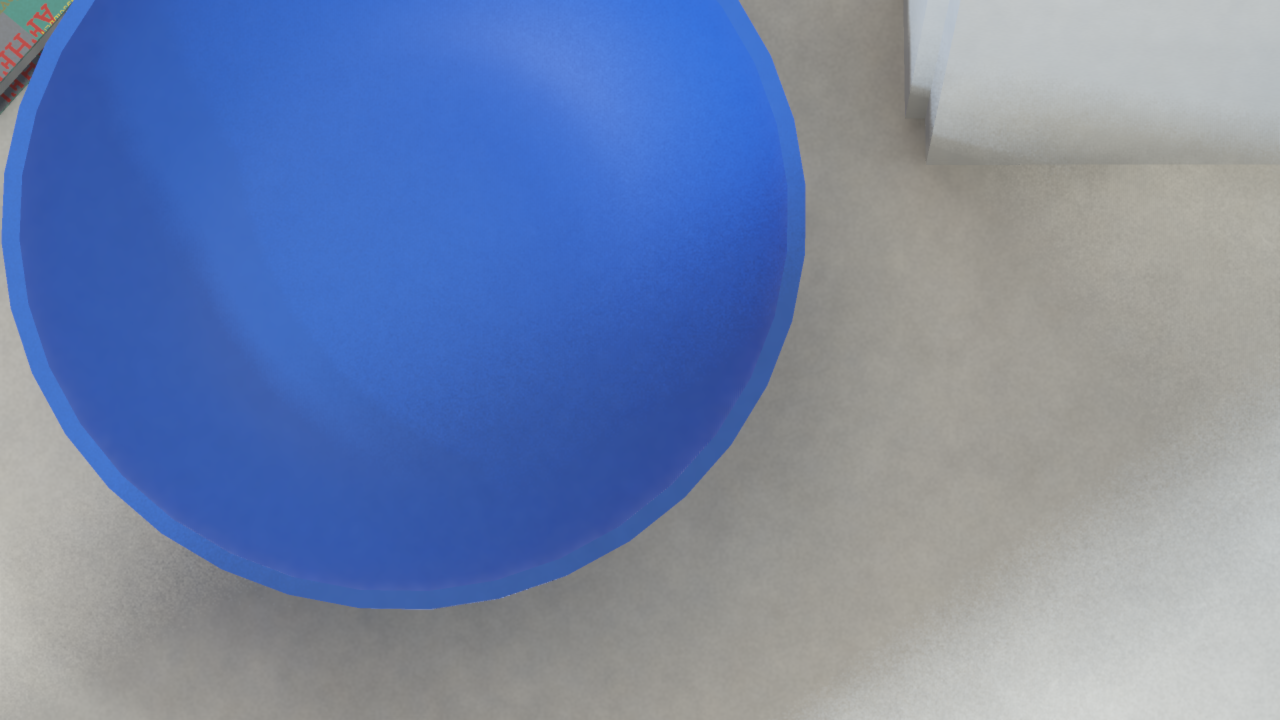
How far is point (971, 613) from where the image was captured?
0.948m

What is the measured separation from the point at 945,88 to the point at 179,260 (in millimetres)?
137

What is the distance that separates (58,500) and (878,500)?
0.459 ft

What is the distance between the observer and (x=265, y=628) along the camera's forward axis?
3.107ft

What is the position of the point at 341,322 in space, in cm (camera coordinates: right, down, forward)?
(-5.1, -0.6, 95.5)

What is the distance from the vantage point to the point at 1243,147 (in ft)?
3.134

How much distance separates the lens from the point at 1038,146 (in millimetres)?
954

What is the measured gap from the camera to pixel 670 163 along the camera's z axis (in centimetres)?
95.4

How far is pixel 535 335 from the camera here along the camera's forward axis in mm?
954

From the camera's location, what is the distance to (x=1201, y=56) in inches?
35.45

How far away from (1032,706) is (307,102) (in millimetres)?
162

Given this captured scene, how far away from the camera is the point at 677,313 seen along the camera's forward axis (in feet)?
3.112

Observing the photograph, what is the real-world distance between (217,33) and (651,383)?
0.315 ft

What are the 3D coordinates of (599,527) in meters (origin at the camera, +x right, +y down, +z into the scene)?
(-0.007, 0.028, 0.924)

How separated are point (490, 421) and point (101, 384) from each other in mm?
67

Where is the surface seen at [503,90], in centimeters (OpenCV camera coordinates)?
(-2.4, -4.7, 96.4)

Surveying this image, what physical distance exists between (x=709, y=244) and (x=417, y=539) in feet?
0.232

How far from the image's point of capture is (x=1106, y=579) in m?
0.950
